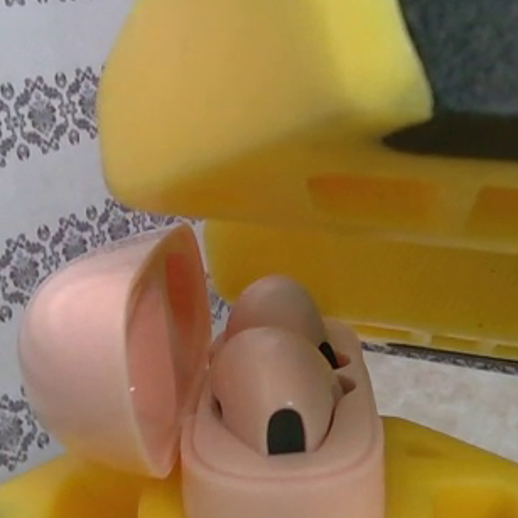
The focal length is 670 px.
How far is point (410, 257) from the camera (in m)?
0.10
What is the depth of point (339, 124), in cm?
3.6
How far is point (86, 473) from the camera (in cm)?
7.1
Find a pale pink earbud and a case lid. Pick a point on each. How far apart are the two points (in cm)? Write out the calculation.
Pale pink earbud: at (274, 383), depth ≈ 6.4 cm
Case lid: at (117, 329), depth ≈ 6.1 cm
Offset across the image ≈ 1.6 cm
Depth offset = 6.4 − 6.1 = 0.3 cm
Distance = √(offset across the image² + depth offset²) = √(1.6² + 0.3²) = 1.6 cm
